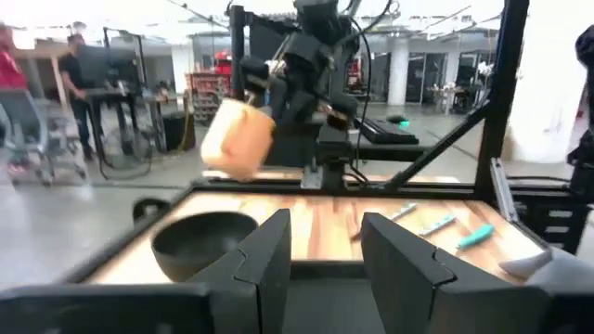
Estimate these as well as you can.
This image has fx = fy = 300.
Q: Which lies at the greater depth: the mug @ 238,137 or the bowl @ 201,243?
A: bowl
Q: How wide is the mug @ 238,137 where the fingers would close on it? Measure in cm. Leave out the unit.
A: 8.6
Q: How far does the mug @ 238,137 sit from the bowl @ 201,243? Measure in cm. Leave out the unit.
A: 23.9
